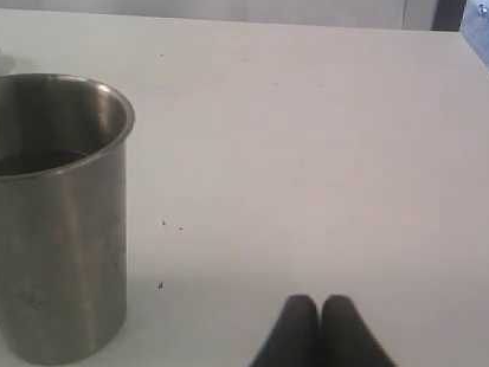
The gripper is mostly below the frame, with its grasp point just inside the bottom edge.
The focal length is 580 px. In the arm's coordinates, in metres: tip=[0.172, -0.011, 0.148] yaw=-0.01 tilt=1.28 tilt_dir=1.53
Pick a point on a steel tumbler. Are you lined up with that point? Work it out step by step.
Steel tumbler: pixel (32, 213)
Spot straight below the gripper: below the image
Gap right in the image ≈ -0.104 m
Gap up in the image ≈ 0.111 m
Image right, in the arm's axes = (cos(yaw), sin(yaw)) = (cos(-0.01), sin(-0.01)) = (1.000, -0.010)
Image up, in the arm's axes = (-sin(yaw), cos(yaw)) = (0.010, 1.000)
Move = gap right × image right + gap up × image up = -0.104 × (1.000, -0.010) + 0.111 × (0.010, 1.000) = (-0.103, 0.112) m
Target = tip + move = (0.172, -0.011) + (-0.103, 0.112) = (0.069, 0.101) m
Distance to move = √((-0.103)² + 0.112²) = 0.152 m
Lined up (within 0.02 m)? 0.152 ≥ 0.02, so no
